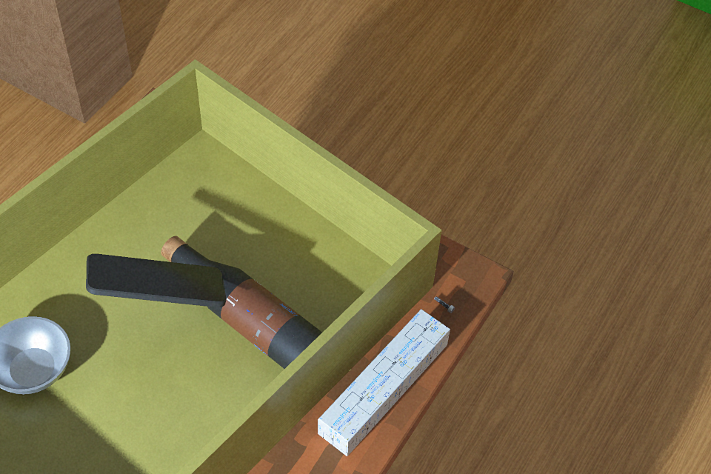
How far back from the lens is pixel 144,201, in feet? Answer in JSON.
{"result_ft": 4.8}

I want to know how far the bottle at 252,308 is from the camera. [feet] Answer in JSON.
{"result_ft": 4.3}

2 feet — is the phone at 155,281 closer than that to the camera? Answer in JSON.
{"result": false}

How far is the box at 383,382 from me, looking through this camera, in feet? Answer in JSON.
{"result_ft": 4.2}

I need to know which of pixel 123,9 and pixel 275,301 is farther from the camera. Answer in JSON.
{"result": "pixel 123,9"}

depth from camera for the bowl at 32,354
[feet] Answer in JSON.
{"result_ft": 4.4}

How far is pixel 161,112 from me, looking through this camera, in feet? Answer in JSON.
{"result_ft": 4.8}

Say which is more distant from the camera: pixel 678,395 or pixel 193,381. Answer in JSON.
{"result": "pixel 678,395"}

